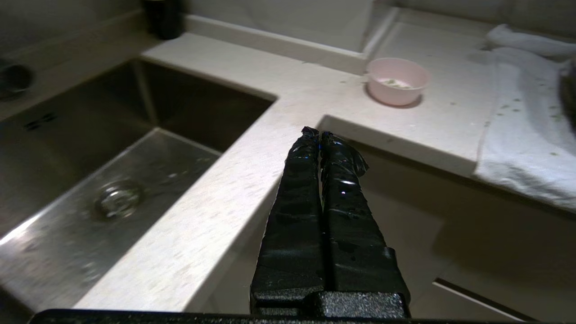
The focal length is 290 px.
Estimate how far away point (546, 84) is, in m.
0.65
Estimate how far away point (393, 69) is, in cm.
62.4
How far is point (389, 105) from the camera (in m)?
0.58
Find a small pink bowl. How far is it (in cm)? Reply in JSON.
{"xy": [398, 79], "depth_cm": 62.8}
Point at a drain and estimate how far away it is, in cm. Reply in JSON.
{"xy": [119, 199], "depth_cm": 65.0}
